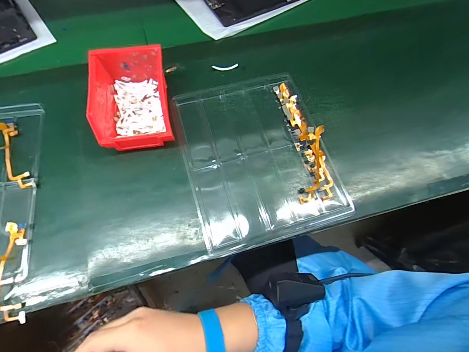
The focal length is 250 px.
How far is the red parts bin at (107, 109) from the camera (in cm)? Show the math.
Opposite edges: (130, 46), (130, 150)
True size ≈ 16.1 cm
Size in pixels = 150 − 46 = 104 px
Depth = focal length × true size ÷ size in pixels = 250 × 16.1 ÷ 104 = 38.7 cm
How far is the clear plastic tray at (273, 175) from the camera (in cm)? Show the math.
Opposite edges: (239, 82), (283, 238)
True size ≈ 25.5 cm
Size in pixels = √((283 − 239)² + (238 − 82)²) = 162 px
Depth = focal length × true size ÷ size in pixels = 250 × 25.5 ÷ 162 = 39.4 cm
